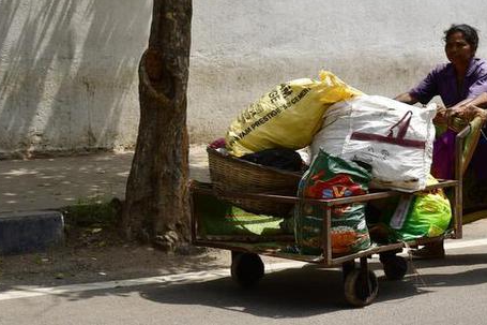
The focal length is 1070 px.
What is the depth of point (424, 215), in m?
5.97
